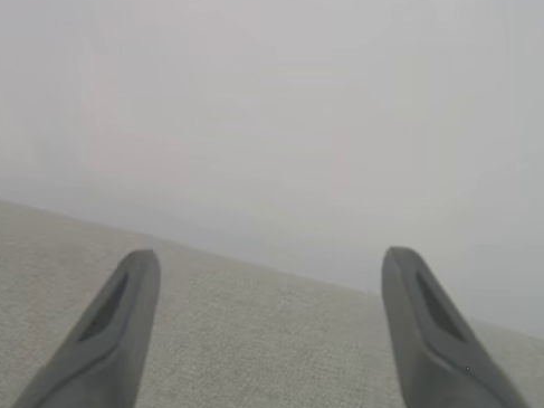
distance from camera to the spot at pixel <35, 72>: 21.4 in.
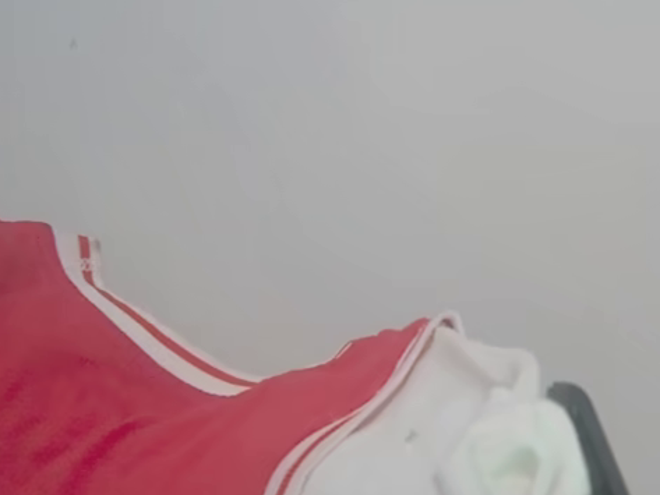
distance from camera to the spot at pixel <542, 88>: 17.1 in.
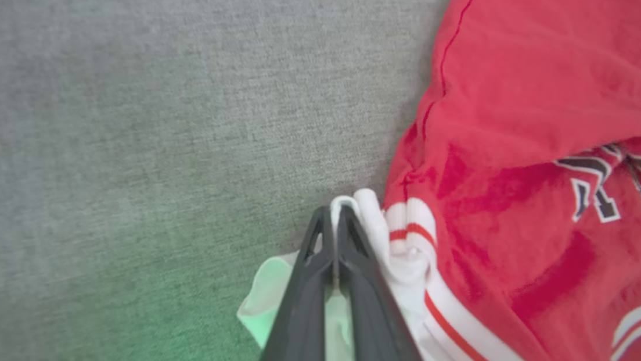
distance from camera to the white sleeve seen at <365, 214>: 3.7 in.
